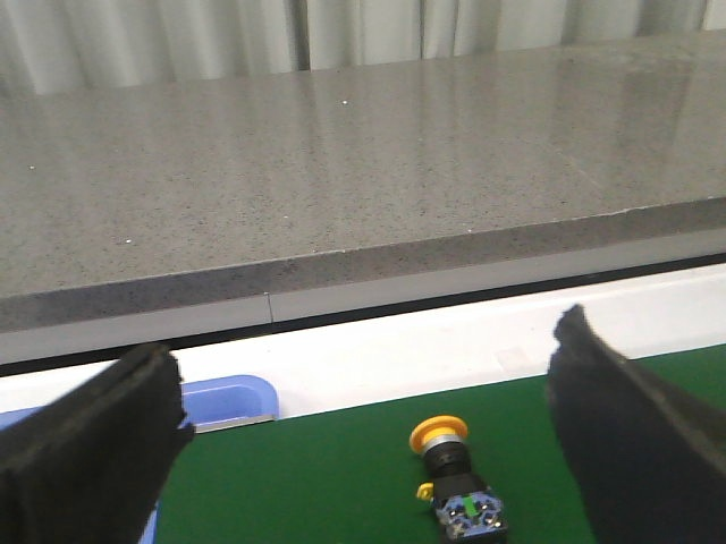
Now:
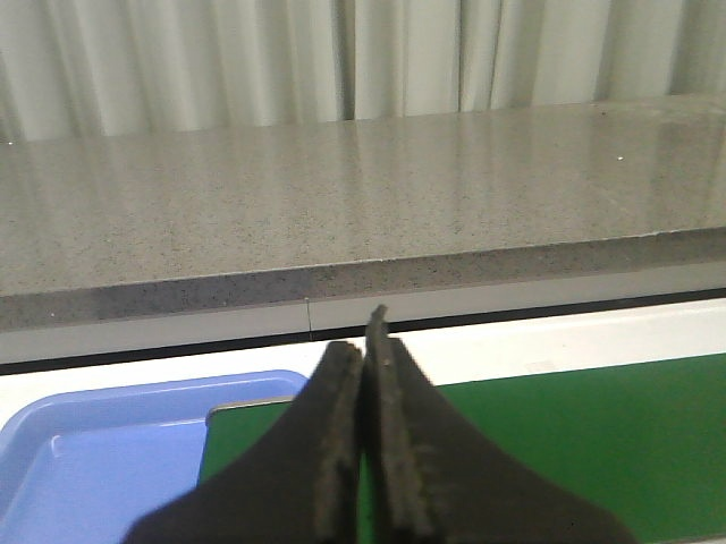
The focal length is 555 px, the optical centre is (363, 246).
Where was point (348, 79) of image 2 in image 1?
[302, 26]
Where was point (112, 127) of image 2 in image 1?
[44, 85]
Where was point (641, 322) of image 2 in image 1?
[608, 299]
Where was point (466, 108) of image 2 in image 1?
[429, 54]
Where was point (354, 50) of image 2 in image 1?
out of view
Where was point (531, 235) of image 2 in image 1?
[499, 215]
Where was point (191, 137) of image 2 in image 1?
[131, 95]
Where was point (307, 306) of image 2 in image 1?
[268, 299]
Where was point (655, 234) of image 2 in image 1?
[625, 211]
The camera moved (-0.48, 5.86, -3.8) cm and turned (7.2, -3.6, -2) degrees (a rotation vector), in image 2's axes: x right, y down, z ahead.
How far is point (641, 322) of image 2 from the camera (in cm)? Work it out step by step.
Same point in image 1: (608, 299)
Lens distortion: small
Corrected for the turn = (608, 299) rotated by (-7.2, 3.6, 2) degrees = (653, 383)
Disparity in y = 383 - 322 = 61 px
Pixels from centre = 383 - 246 = 137 px
Depth = (focal length * move down - pixels from centre * move ahead) / disparity = (555 * 5.86 - 137 * (-3.8)) / 61 = (3252.3 - (-520.6)) / 61 = 3772.9 / 61 = 61.9 cm
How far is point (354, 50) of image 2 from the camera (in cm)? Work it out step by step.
Same point in image 1: out of view, so can't triangulate
Depth: about 111.9 cm
